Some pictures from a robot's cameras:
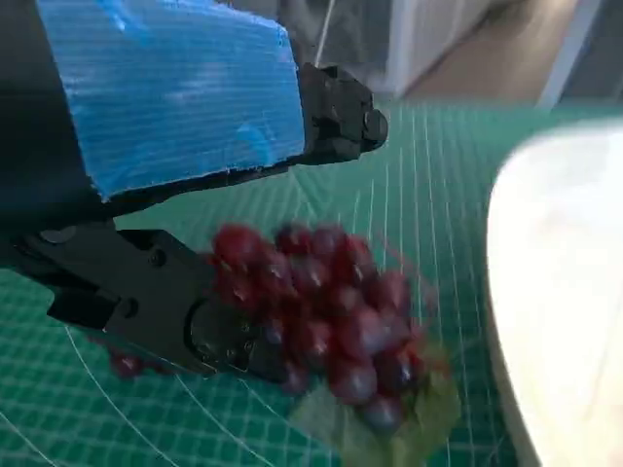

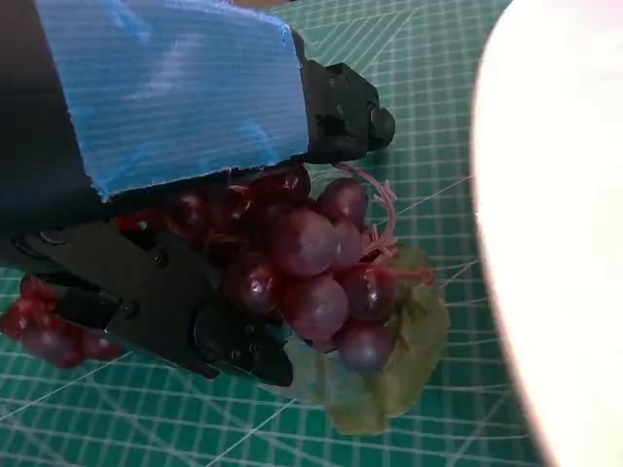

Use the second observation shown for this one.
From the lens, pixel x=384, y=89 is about 0.210 m away.
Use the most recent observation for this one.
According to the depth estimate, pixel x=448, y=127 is 0.183 m from the camera.
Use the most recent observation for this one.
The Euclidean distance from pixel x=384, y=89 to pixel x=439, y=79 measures 0.029 m.
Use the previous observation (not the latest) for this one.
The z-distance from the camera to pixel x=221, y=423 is 0.162 m.
